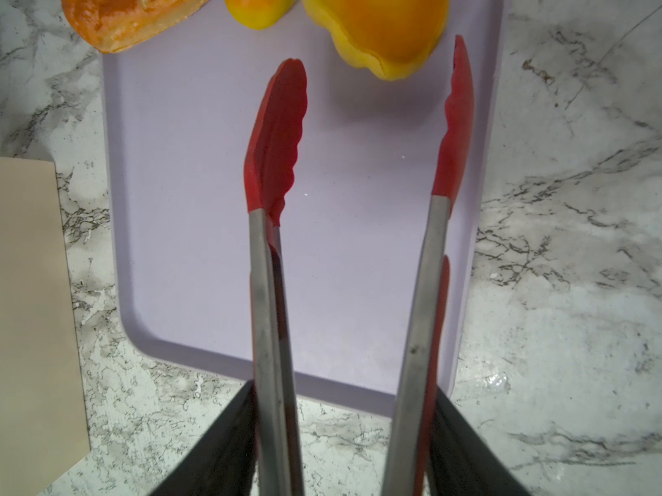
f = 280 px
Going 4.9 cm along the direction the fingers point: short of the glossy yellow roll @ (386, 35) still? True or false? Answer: true
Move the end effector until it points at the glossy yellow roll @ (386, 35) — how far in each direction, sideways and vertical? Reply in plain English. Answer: Go 1.9 cm right and 11.0 cm up.
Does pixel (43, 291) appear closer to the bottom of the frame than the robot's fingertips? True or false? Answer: False.
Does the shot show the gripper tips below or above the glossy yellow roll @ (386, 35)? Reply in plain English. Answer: The gripper tips appear below the glossy yellow roll @ (386, 35) in the shot.
